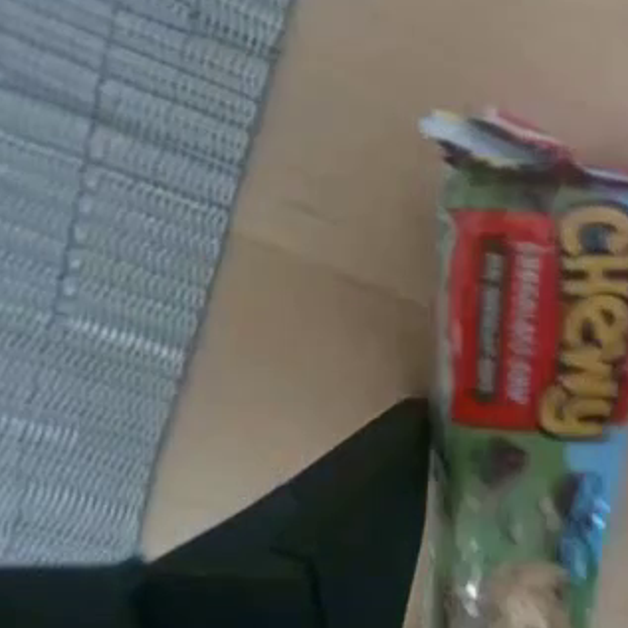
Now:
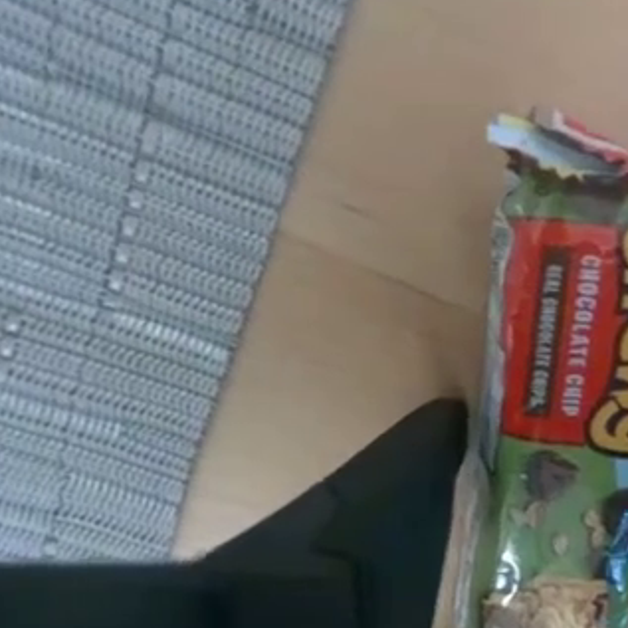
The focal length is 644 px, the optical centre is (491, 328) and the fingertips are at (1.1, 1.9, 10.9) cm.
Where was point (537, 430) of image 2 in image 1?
[486, 417]
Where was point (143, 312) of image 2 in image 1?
[97, 316]
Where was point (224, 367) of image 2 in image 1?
[181, 369]
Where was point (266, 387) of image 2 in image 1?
[224, 388]
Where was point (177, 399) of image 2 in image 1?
[134, 403]
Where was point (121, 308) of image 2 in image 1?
[75, 313]
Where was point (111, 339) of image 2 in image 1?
[66, 345]
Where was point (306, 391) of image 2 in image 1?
[263, 391]
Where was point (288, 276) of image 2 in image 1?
[242, 276]
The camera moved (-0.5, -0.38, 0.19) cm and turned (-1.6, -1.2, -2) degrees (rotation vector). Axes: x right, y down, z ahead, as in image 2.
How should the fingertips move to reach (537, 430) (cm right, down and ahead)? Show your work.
In image 1: (486, 417)
Lens distortion: small
Without the rotation = (486, 417) rotated by (1.6, 1.2, 2) degrees = (497, 399)
Shift in x = 497 - 537 = -40 px
Pixels from centre = 497 - 491 = 6 px
Depth = (focal length * move right - pixels from centre * move ahead) / shift = (644 * (-0.5) - 6 * 0.19) / (-40) = (-322 - 1.14) / (-40) = -323.14 / (-40) = 8.1 cm
Right of the camera = (x - centre x) * depth / focal length = (537 - 491) * 8.1 / 644 = 0.6 cm
Down from the camera = (y - centre y) * depth / focal length = (430 - 328) * 8.1 / 644 = 1.3 cm
From the fingertips = (right, down, depth) - fingertips = (0.6, 1.3, 8.1) - (1.1, 1.9, 10.9) = (-0.5, -0.6, -2.8) cm
Would closing now pinch that exact spot? maybe
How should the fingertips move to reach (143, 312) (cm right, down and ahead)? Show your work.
In image 1: (97, 316)
Lens distortion: small
Without the rotation = (97, 316) rotated by (1.6, 1.2, 2) degrees = (116, 285)
Shift in x = 116 - 143 = -27 px
Pixels from centre = 116 - 491 = -375 px
Depth = (focal length * move right - pixels from centre * move ahead) / shift = (644 * (-0.5) - (-375) * 0.19) / (-27) = (-322 - (-71.25)) / (-27) = -250.75 / (-27) = 9.3 cm
Right of the camera = (x - centre x) * depth / focal length = (143 - 491) * 9.3 / 644 = -5.0 cm
Down from the camera = (y - centre y) * depth / focal length = (312 - 328) * 9.3 / 644 = -0.2 cm
From the fingertips = (right, down, depth) - fingertips = (-5.0, -0.2, 9.3) - (1.1, 1.9, 10.9) = (-6.1, -2.1, -1.6) cm
Would closing now pinch that exact spot? no
